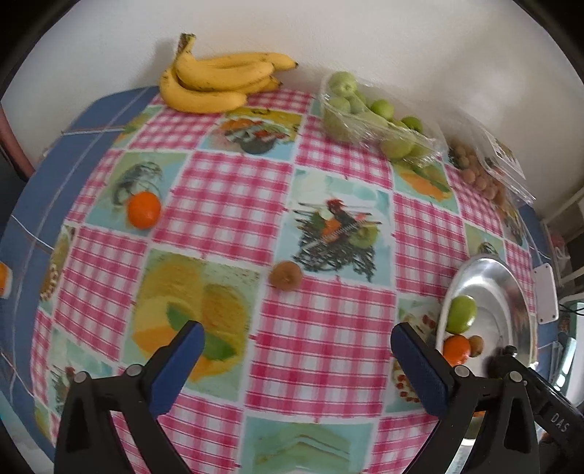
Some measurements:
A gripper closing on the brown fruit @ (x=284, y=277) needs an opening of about 1.0 in.
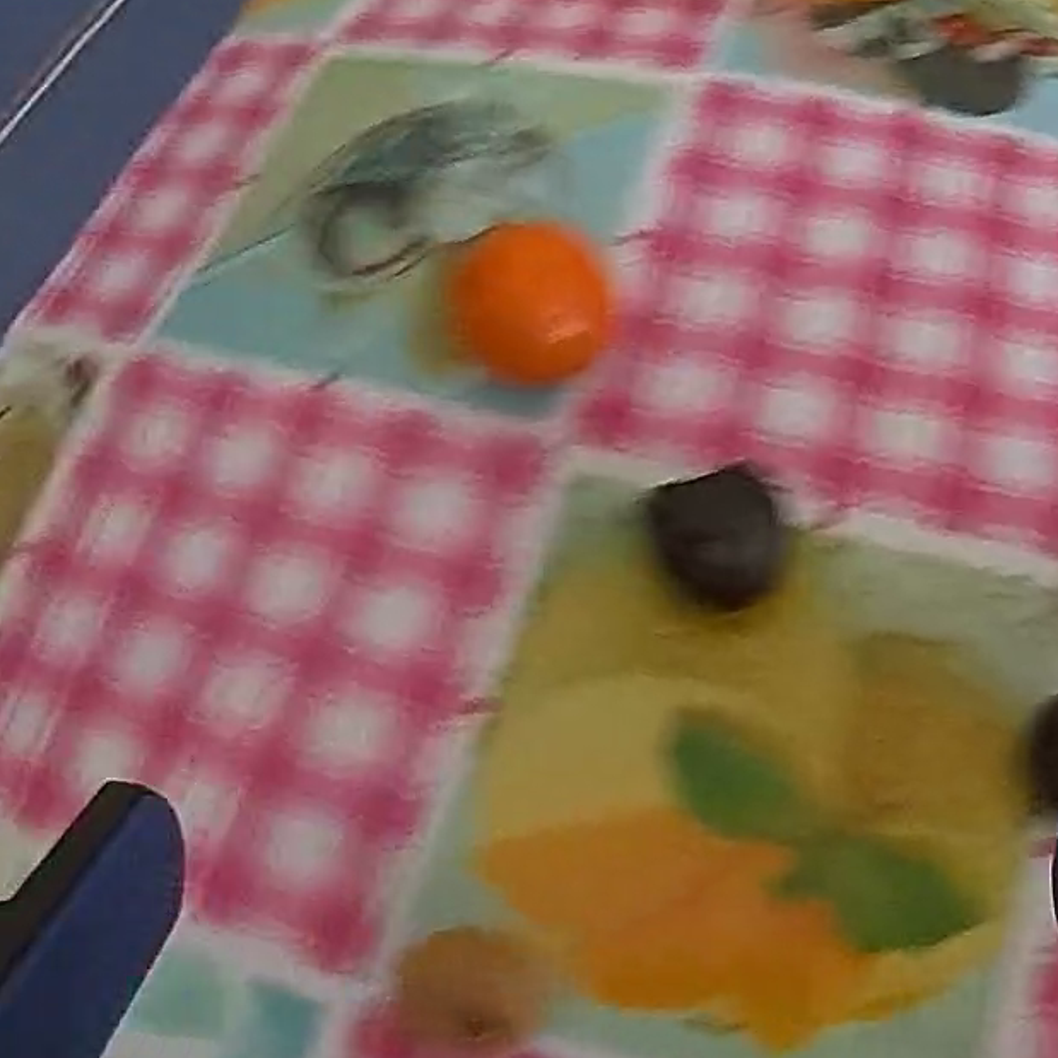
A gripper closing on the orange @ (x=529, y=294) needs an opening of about 1.5 in.
